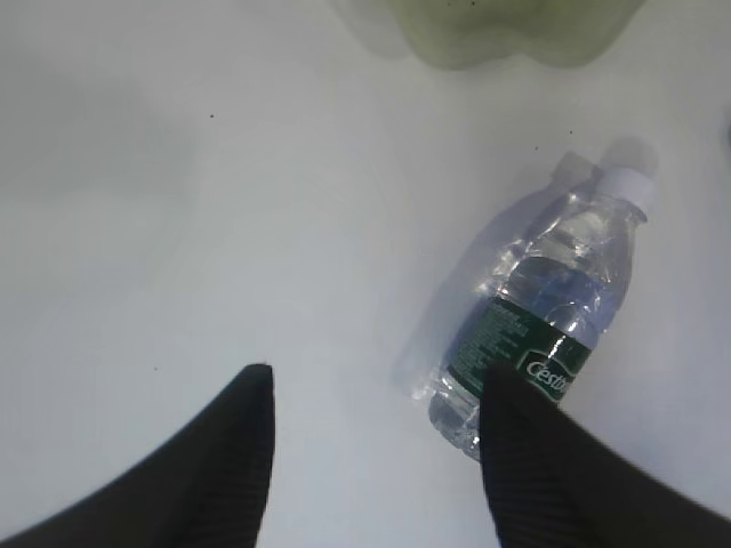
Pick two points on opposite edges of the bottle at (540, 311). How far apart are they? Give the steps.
Physical size ≈ 17.7 cm
Opposite edges: (453, 444), (633, 170)
Apparent size = √((633 − 453)² + (444 − 170)²) = 328 px
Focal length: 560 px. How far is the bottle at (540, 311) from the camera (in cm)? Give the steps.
Distance from the camera = focal length × physical size / apparent size = 560 × 17.7 / 328 = 30.2 cm
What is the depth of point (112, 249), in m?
0.36
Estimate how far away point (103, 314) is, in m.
0.36
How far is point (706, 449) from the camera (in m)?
0.35
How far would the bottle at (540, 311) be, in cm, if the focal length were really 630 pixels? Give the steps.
Distance from the camera = focal length × physical size / apparent size = 630 × 17.7 / 328 = 34.0 cm
